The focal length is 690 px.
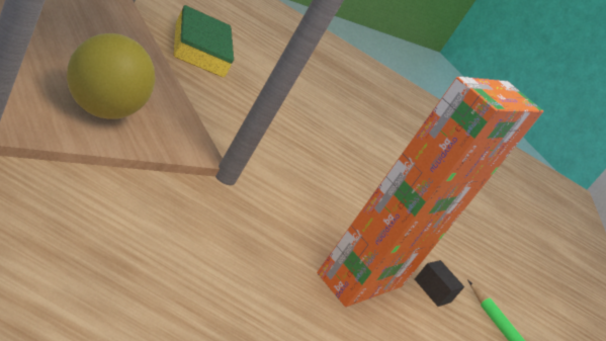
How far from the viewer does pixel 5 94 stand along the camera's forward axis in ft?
1.409

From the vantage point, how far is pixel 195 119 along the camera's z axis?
0.622m

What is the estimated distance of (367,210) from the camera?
51.0cm

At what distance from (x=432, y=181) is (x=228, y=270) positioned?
15.8 cm

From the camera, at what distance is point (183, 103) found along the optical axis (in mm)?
634

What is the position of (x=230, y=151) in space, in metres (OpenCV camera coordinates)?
(-0.060, -0.016, 0.568)

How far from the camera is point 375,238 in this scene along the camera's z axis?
1.664 ft

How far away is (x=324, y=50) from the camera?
97.7 cm

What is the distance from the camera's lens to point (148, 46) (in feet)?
2.261

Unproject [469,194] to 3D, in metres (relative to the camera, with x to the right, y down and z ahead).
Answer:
(0.130, 0.019, 0.531)

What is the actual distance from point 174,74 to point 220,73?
0.074 m

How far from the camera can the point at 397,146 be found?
834 millimetres

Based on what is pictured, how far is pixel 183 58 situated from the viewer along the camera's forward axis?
28.28 inches

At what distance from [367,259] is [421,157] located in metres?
0.090

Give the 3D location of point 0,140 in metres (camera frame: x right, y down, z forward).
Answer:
(-0.205, -0.021, 0.469)
